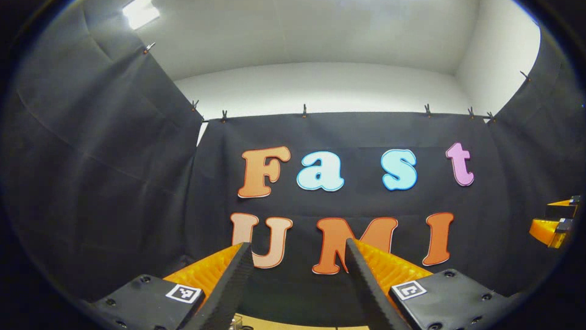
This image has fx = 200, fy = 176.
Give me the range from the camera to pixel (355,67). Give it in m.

~2.007m

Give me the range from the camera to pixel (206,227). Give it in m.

~0.848m

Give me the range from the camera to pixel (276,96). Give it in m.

~1.985m

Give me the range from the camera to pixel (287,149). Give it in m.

~0.952m

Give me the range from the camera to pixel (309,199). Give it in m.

~0.807m

